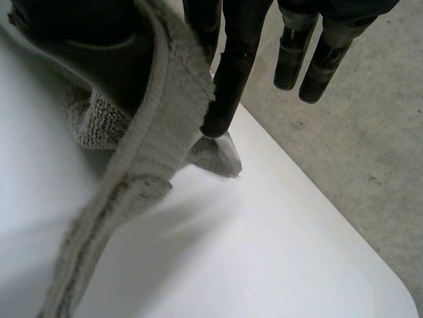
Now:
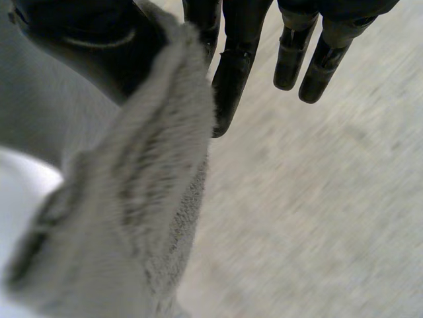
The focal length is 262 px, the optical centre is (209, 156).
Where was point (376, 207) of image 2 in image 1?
out of view
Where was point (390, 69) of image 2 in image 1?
out of view
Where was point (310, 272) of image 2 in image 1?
out of view
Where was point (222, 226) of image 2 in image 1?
[371, 94]
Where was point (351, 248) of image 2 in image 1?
out of view
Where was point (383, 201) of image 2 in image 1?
out of view
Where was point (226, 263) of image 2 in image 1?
[376, 128]
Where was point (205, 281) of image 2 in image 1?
[353, 147]
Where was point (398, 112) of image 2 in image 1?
out of view
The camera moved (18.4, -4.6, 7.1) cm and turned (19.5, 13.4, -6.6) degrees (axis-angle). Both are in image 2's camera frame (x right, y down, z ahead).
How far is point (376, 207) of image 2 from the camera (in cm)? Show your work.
In image 1: out of view, so can't triangulate
Estimated depth ~ 48.9 cm
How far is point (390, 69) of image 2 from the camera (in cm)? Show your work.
In image 1: out of view, so can't triangulate
Estimated depth ~ 53.3 cm
